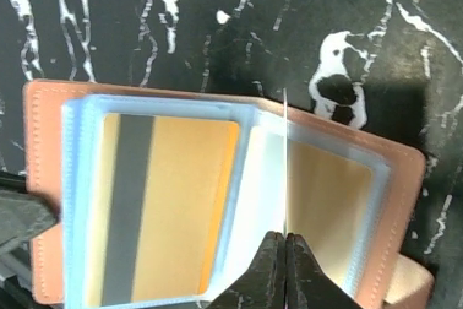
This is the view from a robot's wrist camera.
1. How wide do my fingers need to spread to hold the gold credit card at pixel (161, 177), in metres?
Around 0.051 metres, I'd say.
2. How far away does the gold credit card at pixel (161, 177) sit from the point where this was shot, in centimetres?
Depth: 18.0 centimetres.
